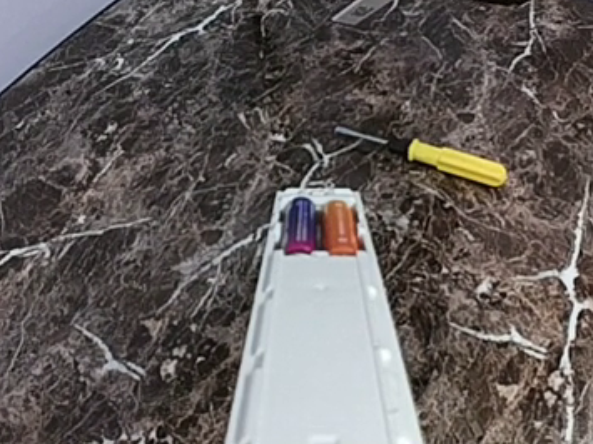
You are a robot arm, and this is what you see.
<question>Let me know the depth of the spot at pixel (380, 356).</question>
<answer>101 mm</answer>
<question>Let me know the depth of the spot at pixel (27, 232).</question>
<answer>453 mm</answer>
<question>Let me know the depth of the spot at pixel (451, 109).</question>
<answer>504 mm</answer>
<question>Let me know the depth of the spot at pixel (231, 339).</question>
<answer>384 mm</answer>
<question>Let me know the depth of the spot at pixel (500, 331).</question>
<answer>369 mm</answer>
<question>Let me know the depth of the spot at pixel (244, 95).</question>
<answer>536 mm</answer>
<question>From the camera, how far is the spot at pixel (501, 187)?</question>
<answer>444 mm</answer>
